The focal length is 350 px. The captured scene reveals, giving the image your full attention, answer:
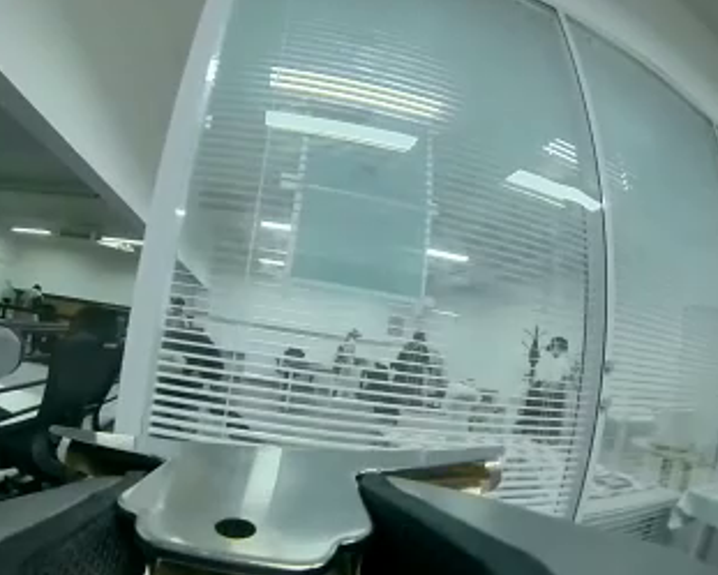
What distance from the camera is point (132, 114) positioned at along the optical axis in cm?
248.6

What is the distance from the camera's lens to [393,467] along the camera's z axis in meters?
0.114

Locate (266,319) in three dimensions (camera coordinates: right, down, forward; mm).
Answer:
(-182, 65, 680)

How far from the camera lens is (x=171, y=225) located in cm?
62.1

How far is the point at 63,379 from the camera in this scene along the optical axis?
1.014m

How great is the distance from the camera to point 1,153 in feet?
10.913

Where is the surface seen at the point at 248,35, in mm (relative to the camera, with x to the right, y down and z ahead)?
(-236, -638, 746)

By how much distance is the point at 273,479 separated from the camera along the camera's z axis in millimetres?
98

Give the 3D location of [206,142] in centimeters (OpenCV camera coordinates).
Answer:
(-31.6, -32.7, 68.4)

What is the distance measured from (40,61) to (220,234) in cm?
181.9

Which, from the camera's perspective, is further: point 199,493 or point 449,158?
point 449,158

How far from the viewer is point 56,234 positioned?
181.76 inches

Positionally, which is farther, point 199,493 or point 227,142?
point 227,142

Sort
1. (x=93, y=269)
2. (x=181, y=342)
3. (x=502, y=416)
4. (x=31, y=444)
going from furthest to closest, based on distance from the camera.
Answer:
(x=93, y=269), (x=31, y=444), (x=502, y=416), (x=181, y=342)

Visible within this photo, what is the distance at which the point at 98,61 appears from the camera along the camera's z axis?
1.787 meters

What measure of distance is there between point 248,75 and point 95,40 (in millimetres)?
2154

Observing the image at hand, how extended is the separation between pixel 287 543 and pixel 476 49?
3.899 ft

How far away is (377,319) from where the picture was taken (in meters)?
0.744

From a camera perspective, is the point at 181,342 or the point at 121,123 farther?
the point at 121,123

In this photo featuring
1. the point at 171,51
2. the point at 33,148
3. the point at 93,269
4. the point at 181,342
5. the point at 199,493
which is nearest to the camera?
the point at 199,493

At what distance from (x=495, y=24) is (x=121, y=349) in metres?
1.960

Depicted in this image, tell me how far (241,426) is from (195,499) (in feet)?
2.028

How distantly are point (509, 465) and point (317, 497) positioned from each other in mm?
849
